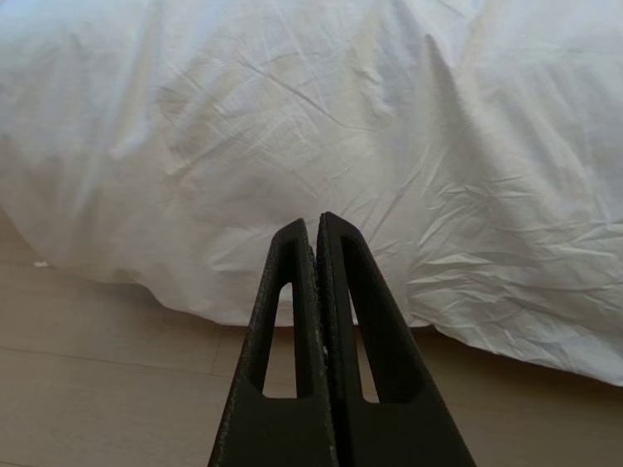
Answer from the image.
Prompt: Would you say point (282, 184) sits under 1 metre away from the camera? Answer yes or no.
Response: Yes.

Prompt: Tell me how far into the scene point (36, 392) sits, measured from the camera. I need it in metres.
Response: Around 0.876 metres.

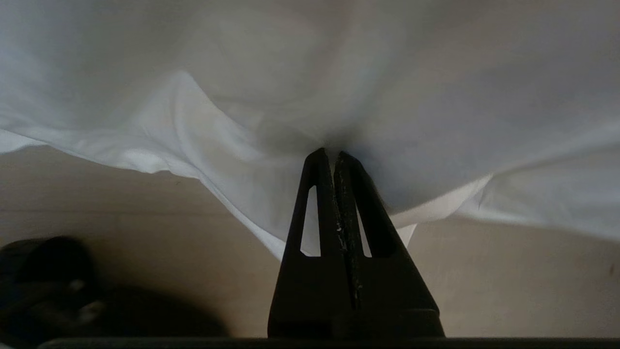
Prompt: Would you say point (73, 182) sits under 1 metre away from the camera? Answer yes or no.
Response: Yes.

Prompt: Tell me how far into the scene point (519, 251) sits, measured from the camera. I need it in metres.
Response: Around 0.498 metres.

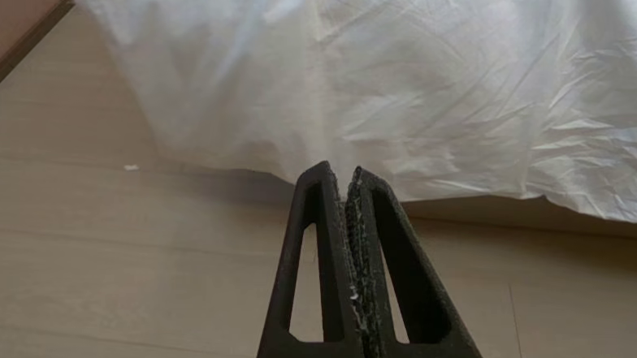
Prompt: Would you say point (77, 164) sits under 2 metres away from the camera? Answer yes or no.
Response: Yes.

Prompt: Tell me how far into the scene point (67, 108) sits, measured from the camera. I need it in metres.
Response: Around 1.261 metres.

